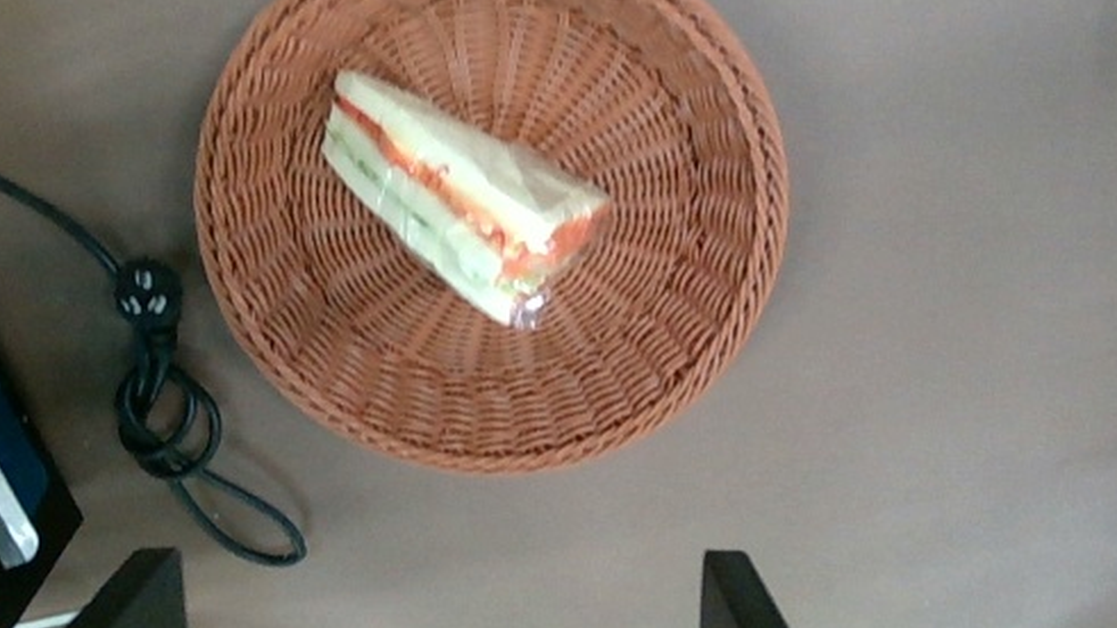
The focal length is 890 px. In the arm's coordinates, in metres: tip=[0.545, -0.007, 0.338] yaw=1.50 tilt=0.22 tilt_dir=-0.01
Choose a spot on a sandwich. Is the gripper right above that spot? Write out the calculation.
Sandwich: at (458, 194)
Spot straight below the gripper: (476, 198)
Offset right in the image ≈ -0.008 m
Offset up in the image ≈ 0.000 m
Image right, in the arm's axes = (cos(yaw), sin(yaw)) = (cos(1.50), sin(1.50)) = (0.071, 0.997)
Image up, in the arm's axes = (-sin(yaw), cos(yaw)) = (-0.997, 0.071)
Move = offset right × image right + offset up × image up = -0.008 × (0.071, 0.997) + 0.000 × (-0.997, 0.071) = (-0.001, -0.008) m
Target = tip + move = (0.545, -0.007) + (-0.001, -0.008) = (0.544, -0.015) m
Length of the move = √((-0.001)² + (-0.008)²) = 0.008 m
Lined up (within 0.02 m)? 0.008 < 0.02, so yes
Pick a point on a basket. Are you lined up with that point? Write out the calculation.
Basket: at (692, 315)
Spot straight below the gripper: (476, 198)
Offset right in the image ≈ 0.114 m
Offset up in the image ≈ -0.090 m
Image right, in the arm's axes = (cos(yaw), sin(yaw)) = (cos(1.50), sin(1.50)) = (0.071, 0.997)
Image up, in the arm's axes = (-sin(yaw), cos(yaw)) = (-0.997, 0.071)
Move = offset right × image right + offset up × image up = 0.114 × (0.071, 0.997) + (-0.090) × (-0.997, 0.071) = (0.098, 0.107) m
Target = tip + move = (0.545, -0.007) + (0.098, 0.107) = (0.643, 0.100) m
Length of the move = √(0.098² + 0.107²) = 0.145 m
Lined up (within 0.02 m)? 0.145 ≥ 0.02, so no
